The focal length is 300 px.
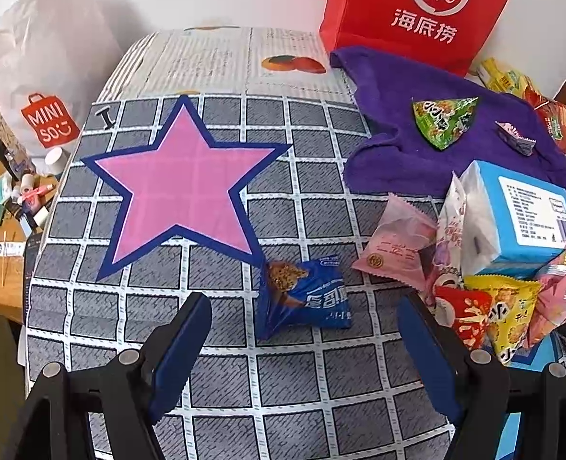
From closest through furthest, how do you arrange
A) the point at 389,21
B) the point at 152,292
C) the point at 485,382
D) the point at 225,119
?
the point at 485,382 → the point at 152,292 → the point at 225,119 → the point at 389,21

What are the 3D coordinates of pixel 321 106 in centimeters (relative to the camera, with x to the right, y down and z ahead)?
(3.9, -13.0, 29.0)

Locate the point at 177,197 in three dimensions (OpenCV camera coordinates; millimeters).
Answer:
(-84, -25, 221)

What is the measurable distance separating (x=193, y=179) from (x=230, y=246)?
2.66 inches

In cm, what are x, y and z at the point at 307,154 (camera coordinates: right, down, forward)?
(2.2, -6.7, 25.8)

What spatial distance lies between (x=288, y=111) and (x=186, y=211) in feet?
0.472

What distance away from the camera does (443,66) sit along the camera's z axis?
34.0cm

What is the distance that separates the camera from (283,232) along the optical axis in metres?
0.217

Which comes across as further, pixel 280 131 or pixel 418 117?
pixel 418 117

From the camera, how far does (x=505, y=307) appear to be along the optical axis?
16.7cm

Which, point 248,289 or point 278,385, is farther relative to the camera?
point 248,289

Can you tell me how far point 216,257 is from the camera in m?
0.201

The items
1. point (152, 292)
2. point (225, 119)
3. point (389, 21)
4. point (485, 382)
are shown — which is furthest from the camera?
point (389, 21)

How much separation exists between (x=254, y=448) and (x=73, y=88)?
44.4cm

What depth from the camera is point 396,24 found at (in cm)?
29.0

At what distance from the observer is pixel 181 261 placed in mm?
196

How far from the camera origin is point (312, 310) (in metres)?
0.177

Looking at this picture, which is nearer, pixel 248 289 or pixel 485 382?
pixel 485 382

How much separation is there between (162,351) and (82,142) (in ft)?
0.843

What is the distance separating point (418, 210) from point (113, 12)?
52.0 cm

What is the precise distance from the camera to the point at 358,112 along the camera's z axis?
0.301 meters

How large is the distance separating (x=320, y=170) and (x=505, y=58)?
1.866 feet

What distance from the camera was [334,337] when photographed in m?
0.183
